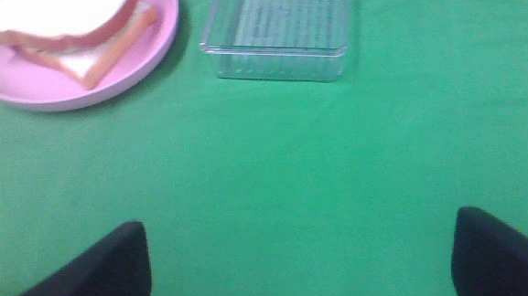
Figure out the distance from the fingertips to the plate at 33,87.
42.0 centimeters
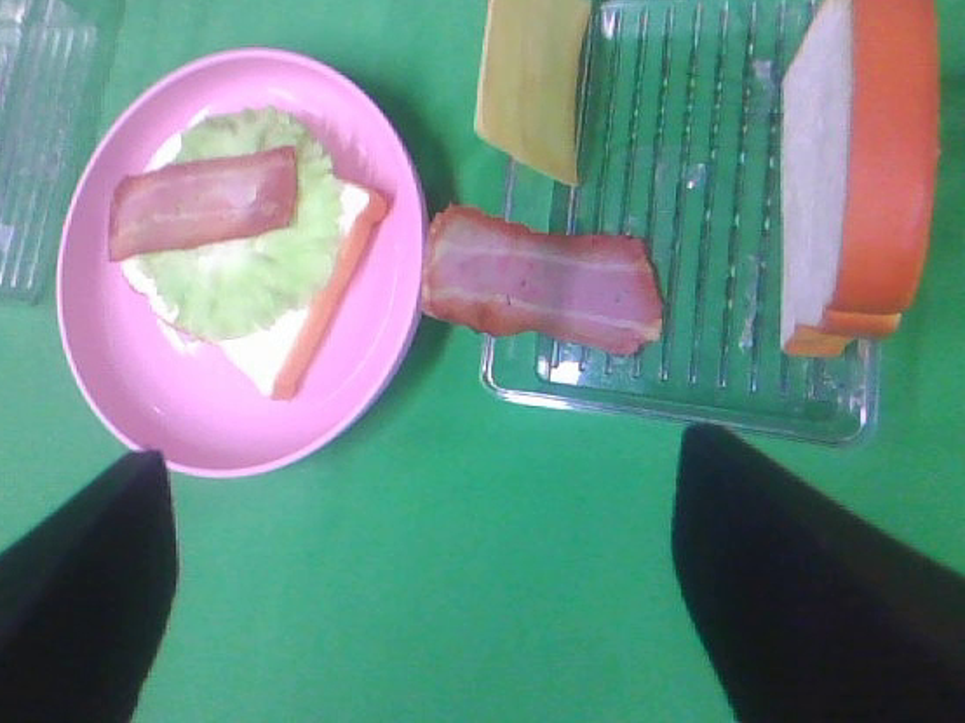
Figure out the distance from the fingertips to the plate at 173,399.
34.3 centimeters
